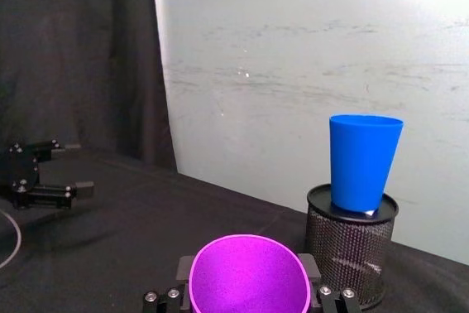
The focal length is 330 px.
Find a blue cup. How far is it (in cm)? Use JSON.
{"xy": [364, 140], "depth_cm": 27.1}
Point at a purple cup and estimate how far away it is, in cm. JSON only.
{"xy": [250, 284], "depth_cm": 16.9}
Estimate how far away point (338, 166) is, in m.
0.29
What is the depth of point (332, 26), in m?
0.67
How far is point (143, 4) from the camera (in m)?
0.89
